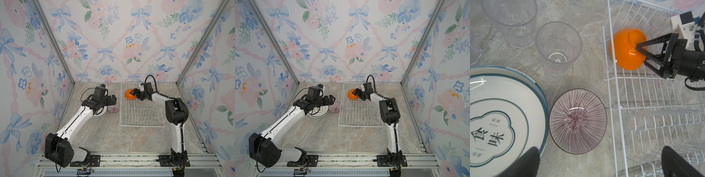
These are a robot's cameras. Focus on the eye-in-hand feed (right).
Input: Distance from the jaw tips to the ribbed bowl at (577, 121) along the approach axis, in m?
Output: 0.16 m.
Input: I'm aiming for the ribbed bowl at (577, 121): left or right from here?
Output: Left.
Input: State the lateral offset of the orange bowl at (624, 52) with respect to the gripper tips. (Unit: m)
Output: Right: 0.06 m.
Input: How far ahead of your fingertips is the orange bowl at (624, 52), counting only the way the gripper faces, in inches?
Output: 10 in.
